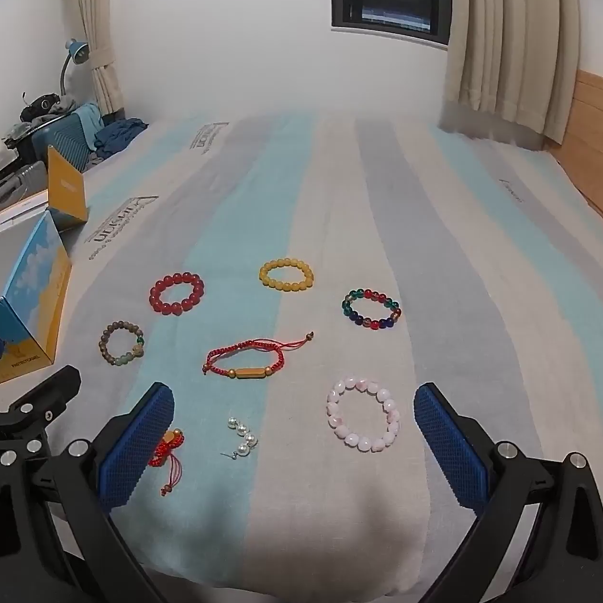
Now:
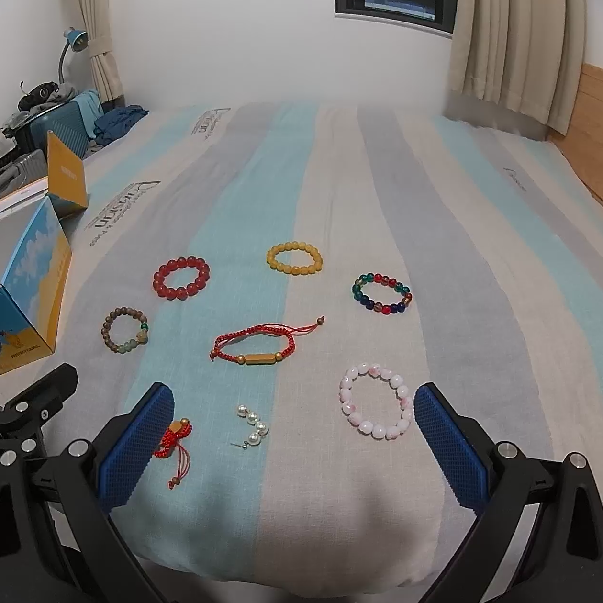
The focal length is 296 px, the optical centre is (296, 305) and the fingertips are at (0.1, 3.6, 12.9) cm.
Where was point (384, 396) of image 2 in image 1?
[371, 409]
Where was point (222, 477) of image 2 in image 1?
[214, 484]
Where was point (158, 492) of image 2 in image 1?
[152, 498]
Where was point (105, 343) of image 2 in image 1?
[102, 355]
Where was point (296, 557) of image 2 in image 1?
[285, 564]
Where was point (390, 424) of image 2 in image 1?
[376, 436]
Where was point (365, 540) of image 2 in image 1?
[352, 548]
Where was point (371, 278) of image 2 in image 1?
[361, 294]
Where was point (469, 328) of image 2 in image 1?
[461, 339]
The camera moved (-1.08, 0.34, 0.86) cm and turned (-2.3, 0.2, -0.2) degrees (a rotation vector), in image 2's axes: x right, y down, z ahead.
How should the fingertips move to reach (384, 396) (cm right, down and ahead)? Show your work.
In image 1: (371, 409)
Lens distortion: small
With the camera's turn undone = (371, 409) rotated by (2.3, -0.2, 0.2) degrees = (369, 396)
Shift in x = 369 - 384 = -15 px
Pixels from centre = 369 - 296 = 73 px
Depth = (focal length * move right - pixels from centre * move ahead) / shift = (296 * (-1.08) - 73 * 0.86) / (-15) = (-319.68 - 62.78) / (-15) = -382.46 / (-15) = 25.5 cm
Right of the camera ≈ 8.1 cm
Down from the camera ≈ 8.4 cm
Offset = (right, down, depth) - fingertips = (8.1, 8.4, 25.5) - (0.1, 3.6, 12.9) = (8.0, 4.8, 12.6) cm
Between the fingers? no
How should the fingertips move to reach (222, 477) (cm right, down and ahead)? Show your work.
In image 1: (214, 484)
Lens distortion: too large to triangulate
Depth ≈ 20.3 cm
Right of the camera ≈ -5.9 cm
Down from the camera ≈ 13.8 cm
Offset = (right, down, depth) - fingertips = (-5.9, 13.8, 20.3) - (0.1, 3.6, 12.9) = (-6.0, 10.2, 7.4) cm
Between the fingers? no
